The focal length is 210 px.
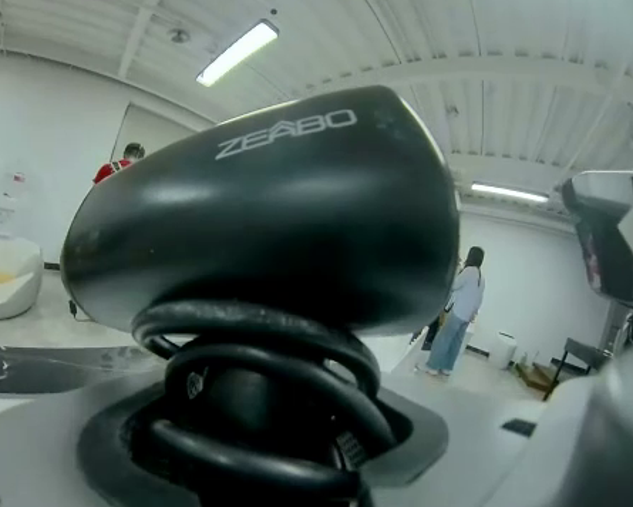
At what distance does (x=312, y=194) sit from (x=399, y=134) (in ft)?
0.133

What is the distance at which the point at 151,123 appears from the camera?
7.124 ft

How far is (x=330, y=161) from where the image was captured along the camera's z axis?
7.1cm

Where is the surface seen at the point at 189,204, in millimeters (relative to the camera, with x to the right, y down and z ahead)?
(-45, -19, 67)

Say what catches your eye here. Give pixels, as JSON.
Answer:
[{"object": "dryer", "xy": [266, 211]}]

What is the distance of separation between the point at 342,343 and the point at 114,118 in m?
3.497

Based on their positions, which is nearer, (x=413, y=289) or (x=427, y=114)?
(x=413, y=289)

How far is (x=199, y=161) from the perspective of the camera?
72mm

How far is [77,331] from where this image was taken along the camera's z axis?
2.846ft

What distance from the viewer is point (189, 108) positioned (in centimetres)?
238.0

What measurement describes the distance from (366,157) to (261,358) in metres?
0.075

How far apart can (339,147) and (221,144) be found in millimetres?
45

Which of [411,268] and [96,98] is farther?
[96,98]

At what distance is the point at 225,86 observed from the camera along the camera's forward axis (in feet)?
7.187

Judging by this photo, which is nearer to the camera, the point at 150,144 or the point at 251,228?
the point at 251,228

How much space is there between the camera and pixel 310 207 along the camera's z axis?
68 millimetres

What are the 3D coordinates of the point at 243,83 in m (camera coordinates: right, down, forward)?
(-0.777, -2.126, 2.160)

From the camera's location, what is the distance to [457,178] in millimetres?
3461
